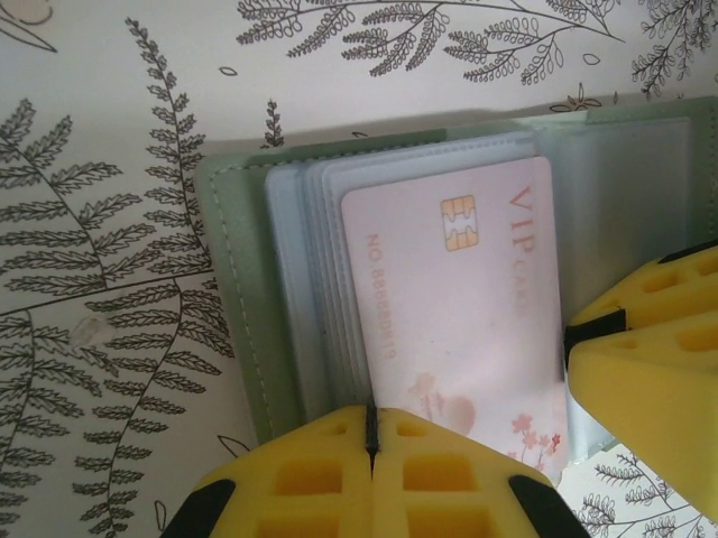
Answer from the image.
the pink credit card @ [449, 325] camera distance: 3.9 inches
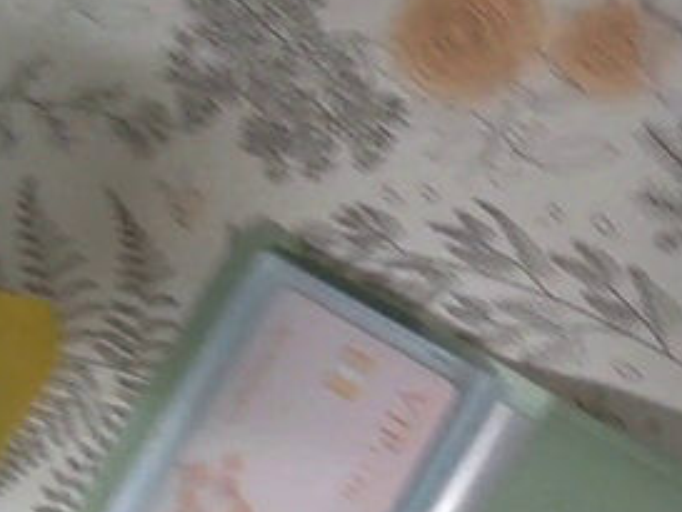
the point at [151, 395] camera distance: 10.9 inches
